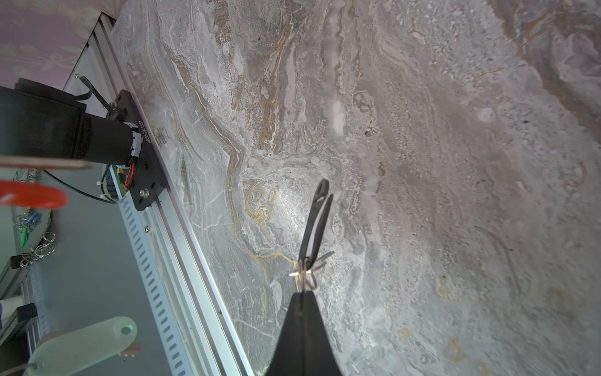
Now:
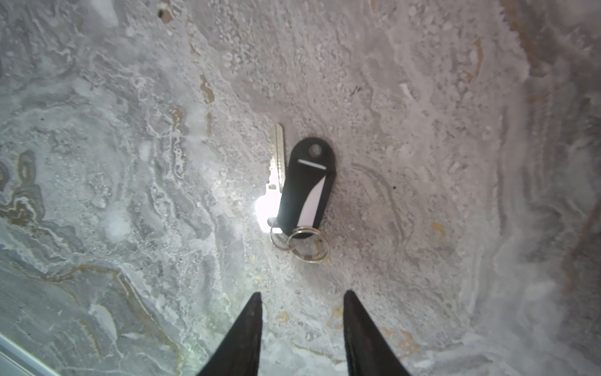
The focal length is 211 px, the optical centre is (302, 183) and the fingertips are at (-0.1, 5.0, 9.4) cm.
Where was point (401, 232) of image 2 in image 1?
[518, 287]
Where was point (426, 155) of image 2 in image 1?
[540, 231]
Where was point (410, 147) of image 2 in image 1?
[525, 223]
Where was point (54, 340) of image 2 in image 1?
[242, 298]
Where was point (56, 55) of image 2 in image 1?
[308, 145]
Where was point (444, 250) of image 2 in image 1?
[564, 314]
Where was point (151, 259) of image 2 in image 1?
[320, 259]
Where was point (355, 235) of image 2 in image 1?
[475, 279]
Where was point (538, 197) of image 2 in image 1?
out of view
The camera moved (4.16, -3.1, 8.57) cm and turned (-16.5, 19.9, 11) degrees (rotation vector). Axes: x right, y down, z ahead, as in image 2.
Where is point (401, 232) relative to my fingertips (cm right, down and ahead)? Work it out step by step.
Same point in image 1: (518, 287)
Lens distortion: small, but non-square pixels can throw off triangulation
Depth ≈ 11.2 cm
Right of the camera = (x − centre x) × depth ÷ focal length = (401 − 302) × 11.2 ÷ 211 = 5.3 cm
Down from the camera = (y − centre y) × depth ÷ focal length = (232 − 183) × 11.2 ÷ 211 = 2.6 cm
From the fingertips = (right, down, depth) − fingertips = (5.3, 2.6, 11.2) − (-0.1, 5.0, 9.4) = (5.4, -2.4, 1.8) cm
Between the fingers? no
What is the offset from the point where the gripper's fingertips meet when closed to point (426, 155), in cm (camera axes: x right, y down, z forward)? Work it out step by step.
Same point in image 1: (540, 231)
Lens distortion: small, but non-square pixels can throw off triangulation
Depth ≈ 10.2 cm
Right of the camera = (x − centre x) × depth ÷ focal length = (426 − 302) × 10.2 ÷ 211 = 6.0 cm
Down from the camera = (y − centre y) × depth ÷ focal length = (155 − 183) × 10.2 ÷ 211 = -1.4 cm
From the fingertips = (right, down, depth) − fingertips = (6.0, -1.4, 10.2) − (-0.1, 5.0, 9.4) = (6.1, -6.4, 0.8) cm
Between the fingers? no
